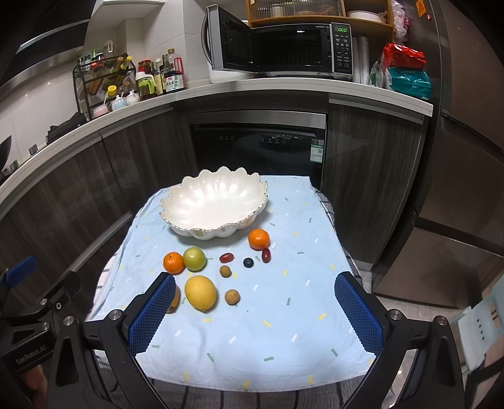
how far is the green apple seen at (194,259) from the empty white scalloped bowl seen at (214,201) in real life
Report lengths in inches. Around 9.3 inches
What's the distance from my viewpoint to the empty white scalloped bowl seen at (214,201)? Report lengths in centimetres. Around 56.1 centimetres
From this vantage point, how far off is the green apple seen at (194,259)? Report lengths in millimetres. Around 363 millimetres
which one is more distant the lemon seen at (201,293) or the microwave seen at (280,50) The microwave
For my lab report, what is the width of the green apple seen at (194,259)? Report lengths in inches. Around 2.0 inches
